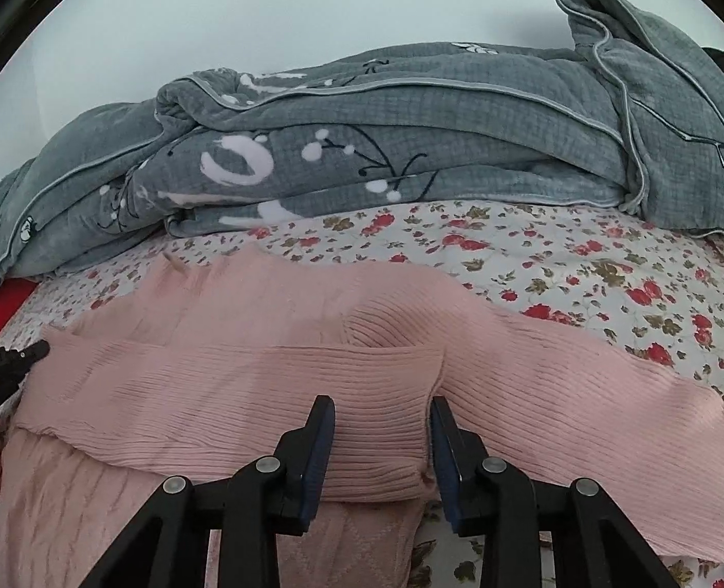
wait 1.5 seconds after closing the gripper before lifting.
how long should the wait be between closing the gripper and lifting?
it should wait 1.5 seconds.

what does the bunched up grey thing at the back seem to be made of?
it looks like soft, crinkly woven fabric.

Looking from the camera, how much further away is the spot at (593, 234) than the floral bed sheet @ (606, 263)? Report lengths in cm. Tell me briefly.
The extra depth of the spot at (593, 234) over the floral bed sheet @ (606, 263) is 3.7 centimetres.

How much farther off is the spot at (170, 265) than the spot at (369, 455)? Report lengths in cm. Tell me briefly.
Relative to the spot at (369, 455), the spot at (170, 265) is further back by 17.4 centimetres.

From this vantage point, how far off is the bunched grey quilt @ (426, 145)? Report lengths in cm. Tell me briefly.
The z-distance from the camera to the bunched grey quilt @ (426, 145) is 29.4 centimetres.

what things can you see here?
pink top, grey quilt, floral sheet, black gripper fingers

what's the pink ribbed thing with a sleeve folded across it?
a knit sweater or top

